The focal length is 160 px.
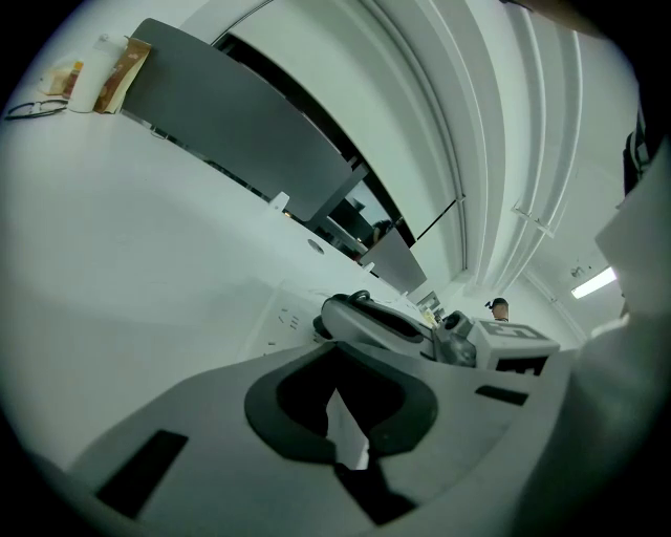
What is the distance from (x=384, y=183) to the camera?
0.840 metres

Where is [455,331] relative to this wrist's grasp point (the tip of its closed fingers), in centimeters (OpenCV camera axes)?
(9.7, 0.3, 0.2)

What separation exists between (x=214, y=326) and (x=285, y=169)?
0.424 meters

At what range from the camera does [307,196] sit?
0.464 metres

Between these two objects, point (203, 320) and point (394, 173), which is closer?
point (203, 320)

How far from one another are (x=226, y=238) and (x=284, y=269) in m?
0.105

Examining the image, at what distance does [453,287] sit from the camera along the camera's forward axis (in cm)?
238.3

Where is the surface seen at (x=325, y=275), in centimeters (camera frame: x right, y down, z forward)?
(-2.1, 2.2, 38.4)

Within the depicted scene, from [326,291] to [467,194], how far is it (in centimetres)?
153.8

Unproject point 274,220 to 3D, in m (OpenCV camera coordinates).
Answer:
(-0.154, -0.118, 0.386)

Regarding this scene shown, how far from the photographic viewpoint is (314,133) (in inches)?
13.80

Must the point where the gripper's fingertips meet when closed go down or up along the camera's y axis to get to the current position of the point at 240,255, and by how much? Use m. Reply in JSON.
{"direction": "up", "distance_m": 0.069}

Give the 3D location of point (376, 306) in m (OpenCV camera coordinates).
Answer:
(0.045, 0.042, 0.159)

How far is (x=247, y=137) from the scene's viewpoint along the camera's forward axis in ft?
0.984

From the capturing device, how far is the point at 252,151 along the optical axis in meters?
0.326

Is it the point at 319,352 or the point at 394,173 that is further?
the point at 394,173

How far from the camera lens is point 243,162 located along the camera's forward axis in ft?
1.097

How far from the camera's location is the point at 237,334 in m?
0.124

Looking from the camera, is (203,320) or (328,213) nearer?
(203,320)

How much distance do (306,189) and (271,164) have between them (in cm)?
12.6

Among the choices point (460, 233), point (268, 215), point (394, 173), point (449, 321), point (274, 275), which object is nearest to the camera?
point (449, 321)

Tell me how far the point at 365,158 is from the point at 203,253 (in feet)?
2.753

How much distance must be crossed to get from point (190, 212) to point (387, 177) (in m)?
0.940

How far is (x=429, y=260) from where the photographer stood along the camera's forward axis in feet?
5.322

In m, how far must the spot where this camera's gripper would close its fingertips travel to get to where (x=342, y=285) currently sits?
0.305

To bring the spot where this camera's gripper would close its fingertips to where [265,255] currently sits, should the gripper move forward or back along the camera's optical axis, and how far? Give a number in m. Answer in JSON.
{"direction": "forward", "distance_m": 0.143}

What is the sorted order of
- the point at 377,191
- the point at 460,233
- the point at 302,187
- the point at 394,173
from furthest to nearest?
the point at 460,233
the point at 377,191
the point at 394,173
the point at 302,187
